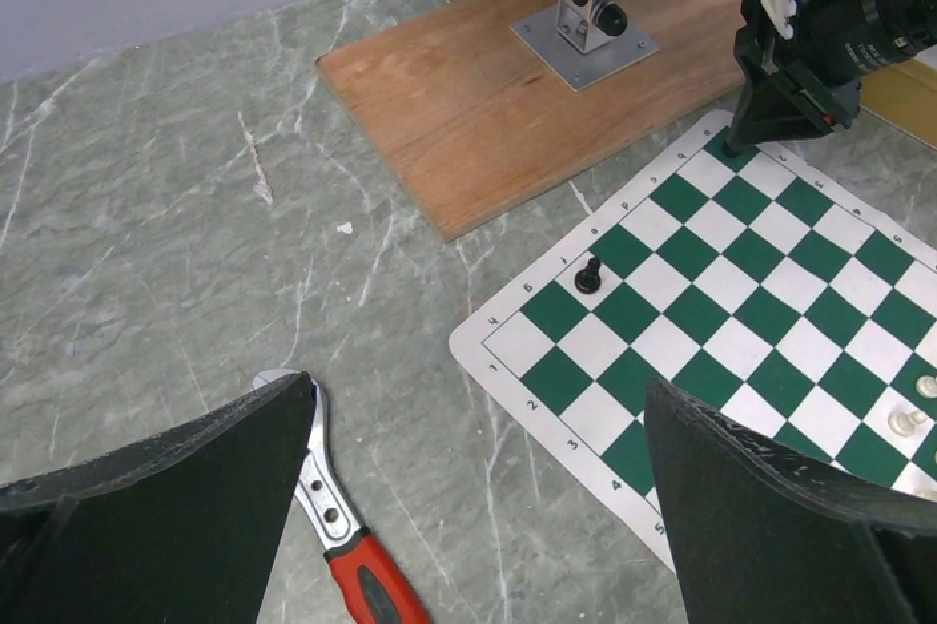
(1) Which side of the fingers is the board near (773, 300) on, and how far over (m)? Digits only. Count right as positive.
Solution: 0.208
(2) State the lateral offset of the black pawn near (590, 276) with respect to the gripper tips. Use m. Digits only. Use signs: + is right.
Solution: 0.069
(3) How far must the end effector move forward until its tips are level with the black pawn near (590, 276) (m)? Digits only.
Solution: 0.207
